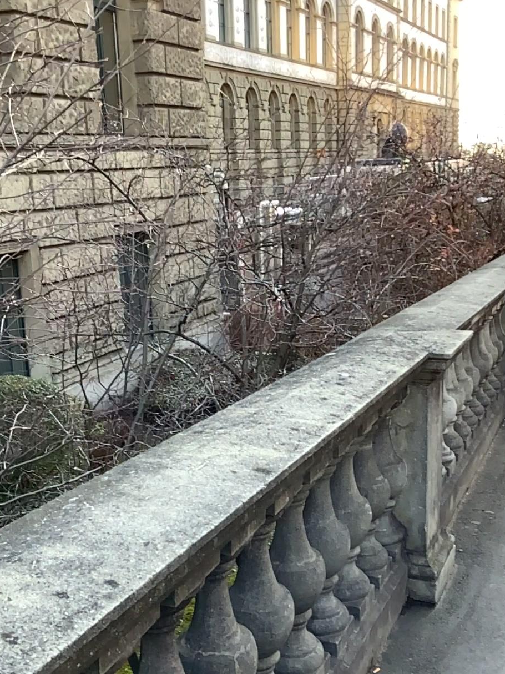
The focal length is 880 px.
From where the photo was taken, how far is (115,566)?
1.34 metres

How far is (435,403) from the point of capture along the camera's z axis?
3.53 meters

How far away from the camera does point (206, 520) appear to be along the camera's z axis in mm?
1556

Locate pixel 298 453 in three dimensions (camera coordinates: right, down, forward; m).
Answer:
(0.10, 0.26, 1.96)

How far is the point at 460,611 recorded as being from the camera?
3.37 m

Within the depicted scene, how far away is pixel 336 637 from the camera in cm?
275

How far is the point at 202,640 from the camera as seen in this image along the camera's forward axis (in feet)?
6.22

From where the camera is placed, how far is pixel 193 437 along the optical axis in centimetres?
204

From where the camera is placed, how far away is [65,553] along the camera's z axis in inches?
53.7

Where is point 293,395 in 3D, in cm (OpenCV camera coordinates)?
(12, 16, 245)

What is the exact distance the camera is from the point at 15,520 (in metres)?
1.59
